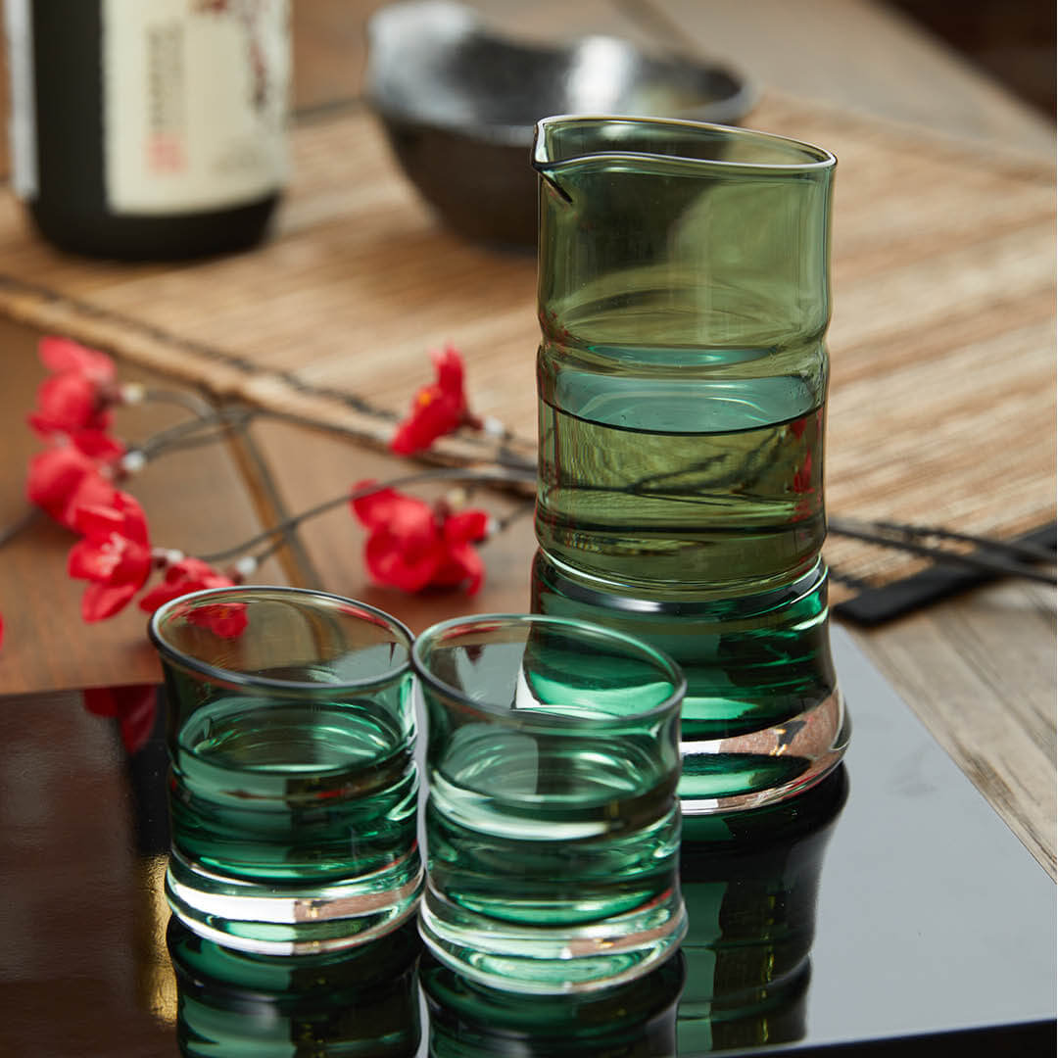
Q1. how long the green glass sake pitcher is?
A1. 15.0 centimetres

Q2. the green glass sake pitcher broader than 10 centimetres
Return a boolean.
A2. false

